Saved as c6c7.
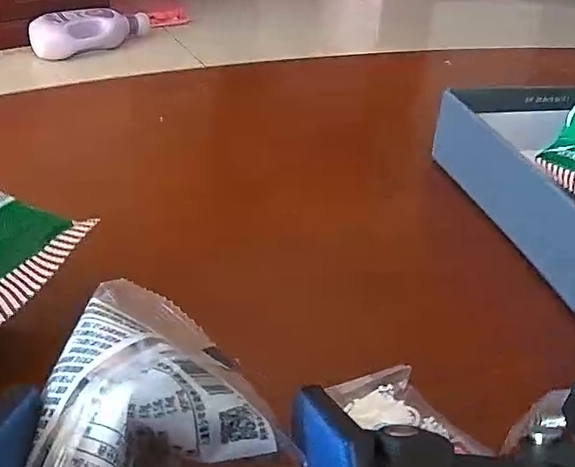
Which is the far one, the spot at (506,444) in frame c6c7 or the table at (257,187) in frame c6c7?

table at (257,187) in frame c6c7

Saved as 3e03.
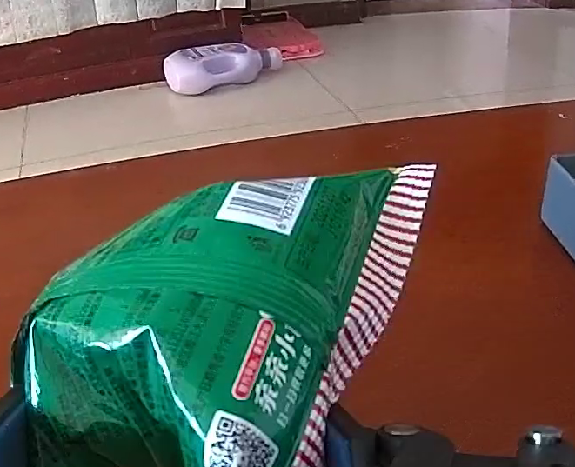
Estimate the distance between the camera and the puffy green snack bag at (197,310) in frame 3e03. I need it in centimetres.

11.0

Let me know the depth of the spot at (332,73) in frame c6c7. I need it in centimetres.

44.6

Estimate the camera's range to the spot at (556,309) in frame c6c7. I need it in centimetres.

26.4

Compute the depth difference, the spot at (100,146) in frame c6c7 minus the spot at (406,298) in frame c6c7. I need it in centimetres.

7.7

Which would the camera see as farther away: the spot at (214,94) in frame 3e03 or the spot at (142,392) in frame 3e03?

spot at (214,94) in frame 3e03

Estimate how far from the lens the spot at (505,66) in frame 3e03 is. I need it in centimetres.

193.0

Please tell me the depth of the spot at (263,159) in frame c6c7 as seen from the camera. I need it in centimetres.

34.1

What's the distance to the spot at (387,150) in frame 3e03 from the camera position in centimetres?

45.3

